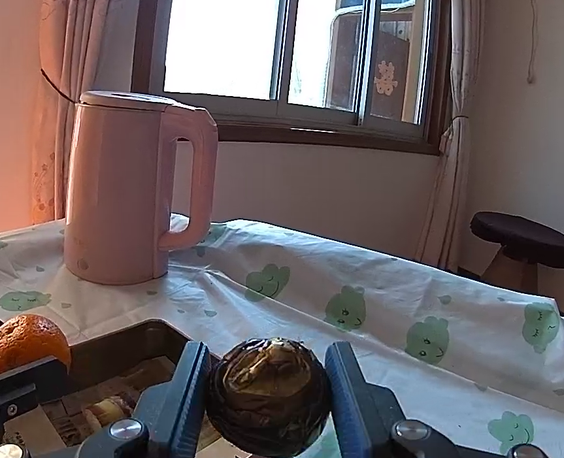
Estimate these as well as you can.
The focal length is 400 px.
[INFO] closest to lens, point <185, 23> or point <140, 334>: point <140, 334>
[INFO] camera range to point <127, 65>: 1.033 m
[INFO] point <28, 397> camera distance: 0.127 m
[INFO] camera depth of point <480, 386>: 0.320 m
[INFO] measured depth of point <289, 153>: 1.533 m
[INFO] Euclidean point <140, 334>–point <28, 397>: 0.162 m
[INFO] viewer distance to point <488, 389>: 0.316 m
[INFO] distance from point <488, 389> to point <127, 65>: 1.144 m
